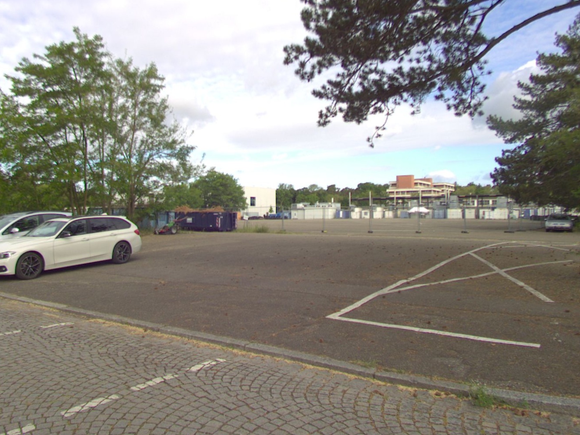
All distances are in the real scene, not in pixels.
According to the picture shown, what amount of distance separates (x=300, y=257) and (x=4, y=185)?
14035mm

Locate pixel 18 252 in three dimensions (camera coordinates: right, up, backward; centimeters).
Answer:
(-640, -82, -968)

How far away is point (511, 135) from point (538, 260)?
3528cm

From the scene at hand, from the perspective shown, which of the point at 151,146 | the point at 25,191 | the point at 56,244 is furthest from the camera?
the point at 151,146

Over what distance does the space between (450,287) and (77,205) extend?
19.5m

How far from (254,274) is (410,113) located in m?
6.15

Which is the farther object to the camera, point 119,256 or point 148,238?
point 148,238

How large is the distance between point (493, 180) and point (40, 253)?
140 feet

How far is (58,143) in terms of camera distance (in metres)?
20.7

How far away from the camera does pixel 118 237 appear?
12.3 meters

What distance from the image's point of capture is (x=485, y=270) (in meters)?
10.7

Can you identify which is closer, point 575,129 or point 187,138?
point 187,138

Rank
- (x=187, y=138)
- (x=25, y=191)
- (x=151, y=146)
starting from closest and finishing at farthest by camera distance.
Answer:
(x=25, y=191)
(x=151, y=146)
(x=187, y=138)

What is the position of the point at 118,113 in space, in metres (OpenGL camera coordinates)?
(-8.80, 5.21, -21.55)

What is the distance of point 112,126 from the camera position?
19255mm

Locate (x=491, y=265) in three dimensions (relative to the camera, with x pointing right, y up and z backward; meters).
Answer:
(4.85, -1.13, -11.47)

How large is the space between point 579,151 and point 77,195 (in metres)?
36.2

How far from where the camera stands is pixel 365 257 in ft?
44.1

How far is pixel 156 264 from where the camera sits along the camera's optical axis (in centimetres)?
1262

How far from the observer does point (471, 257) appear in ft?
43.2

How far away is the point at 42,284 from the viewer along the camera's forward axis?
939 cm

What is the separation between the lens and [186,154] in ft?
80.4
